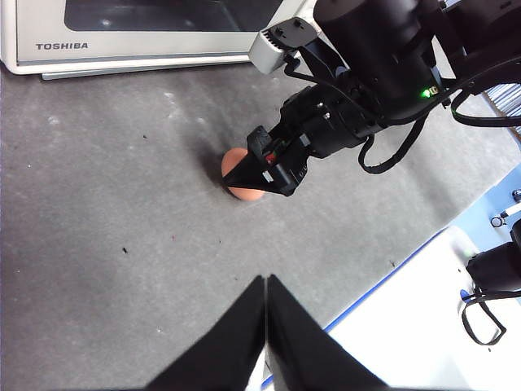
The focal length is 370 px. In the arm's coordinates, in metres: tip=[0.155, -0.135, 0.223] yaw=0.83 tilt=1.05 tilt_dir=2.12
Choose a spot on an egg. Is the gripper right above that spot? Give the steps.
Egg: at (234, 159)
Spot straight below the gripper: (145, 384)
Offset right in the image ≈ 0.042 m
Offset up in the image ≈ 0.202 m
Image right, in the arm's axes = (cos(yaw), sin(yaw)) = (cos(0.83), sin(0.83)) = (0.675, 0.738)
Image up, in the arm's axes = (-sin(yaw), cos(yaw)) = (-0.738, 0.675)
Move = offset right × image right + offset up × image up = 0.042 × (0.675, 0.738) + 0.202 × (-0.738, 0.675) = (-0.121, 0.167) m
New position = tip + move = (0.155, -0.135) + (-0.121, 0.167) = (0.034, 0.032) m
Distance to move = √((-0.121)² + 0.167²) = 0.206 m
Lined up (within 0.02 m)? 0.206 ≥ 0.02, so no
